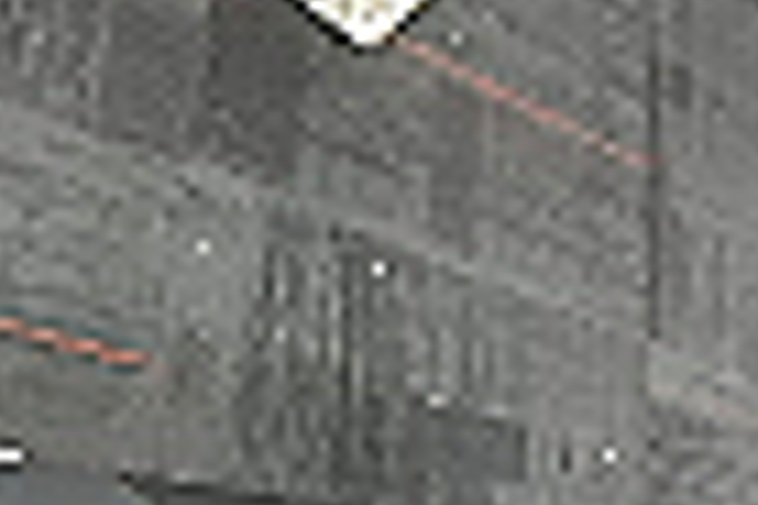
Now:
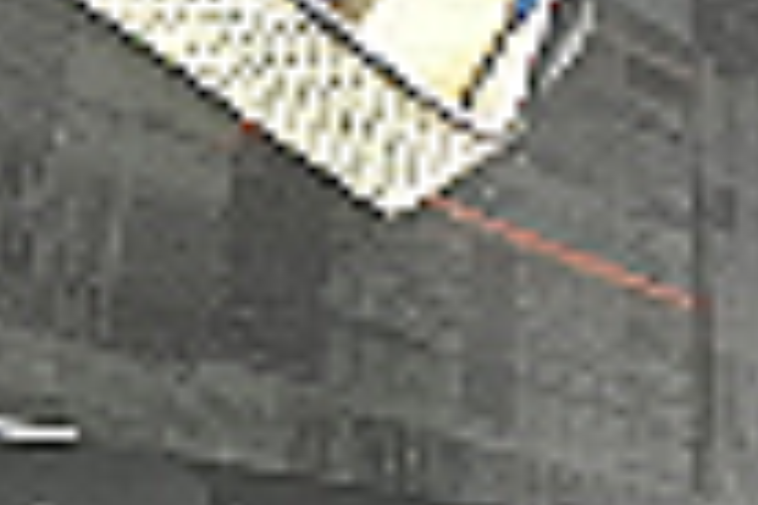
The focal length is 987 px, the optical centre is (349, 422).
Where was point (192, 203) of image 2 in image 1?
[174, 13]
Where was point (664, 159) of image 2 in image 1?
[621, 31]
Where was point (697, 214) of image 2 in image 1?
[652, 85]
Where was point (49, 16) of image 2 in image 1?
out of view
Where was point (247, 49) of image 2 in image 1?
out of view
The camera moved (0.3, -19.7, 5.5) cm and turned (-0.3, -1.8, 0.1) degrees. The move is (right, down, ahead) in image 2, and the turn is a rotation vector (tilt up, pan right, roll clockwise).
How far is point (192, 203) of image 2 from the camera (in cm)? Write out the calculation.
Match in image 1: (174, 13)
Lens distortion: small
Corrected for the turn = (174, 13) rotated by (0.3, 1.8, -0.1) degrees = (205, 9)
Parallax in y = 9 - 203 = -194 px
Pixels from centre = 9 - 422 = -413 px
Depth = (focal length * move down - pixels from centre * move ahead) / parallax = (987 * (-19.7) - (-413) * 5.5) / (-194) = (-19443.9 - (-2271.5)) / (-194) = -17172.4 / (-194) = 88.5 cm
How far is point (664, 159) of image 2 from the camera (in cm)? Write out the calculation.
Match in image 1: (621, 31)
Lens distortion: small
Corrected for the turn = (621, 31) rotated by (0.3, 1.8, -0.1) degrees = (655, 21)
Parallax in y = 21 - 159 = -138 px
Pixels from centre = 21 - 422 = -401 px
Depth = (focal length * move down - pixels from centre * move ahead) / parallax = (987 * (-19.7) - (-401) * 5.5) / (-138) = (-19443.9 - (-2205.5)) / (-138) = -17238.4 / (-138) = 124.9 cm
